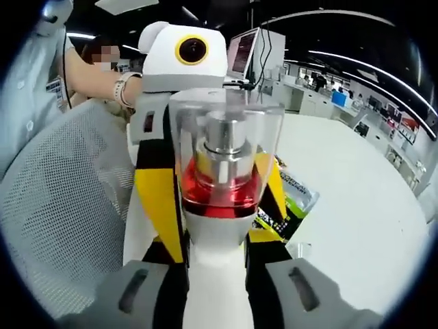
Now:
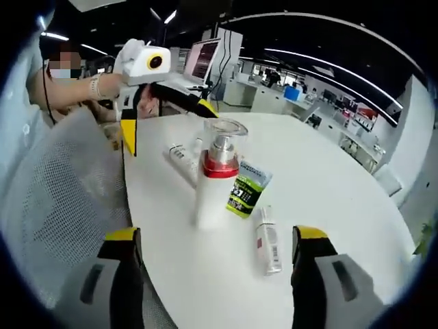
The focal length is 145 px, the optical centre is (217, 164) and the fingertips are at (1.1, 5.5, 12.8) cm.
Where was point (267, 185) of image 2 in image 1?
[312, 209]
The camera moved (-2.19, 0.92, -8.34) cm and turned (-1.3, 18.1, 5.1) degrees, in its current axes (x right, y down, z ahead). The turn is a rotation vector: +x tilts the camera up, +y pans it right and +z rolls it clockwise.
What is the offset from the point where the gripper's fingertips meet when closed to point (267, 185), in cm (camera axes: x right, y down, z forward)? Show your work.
Same point in image 1: (312, 209)
Lens distortion: too large to triangulate
Depth ≈ 32.2 cm
Right of the camera ≈ 11.8 cm
Down from the camera ≈ 4.8 cm
From the fingertips = (right, down, depth) - fingertips = (11.8, 4.8, 32.2) - (1.1, 5.5, 12.8) = (10.7, -0.7, 19.4) cm
Between the fingers? no
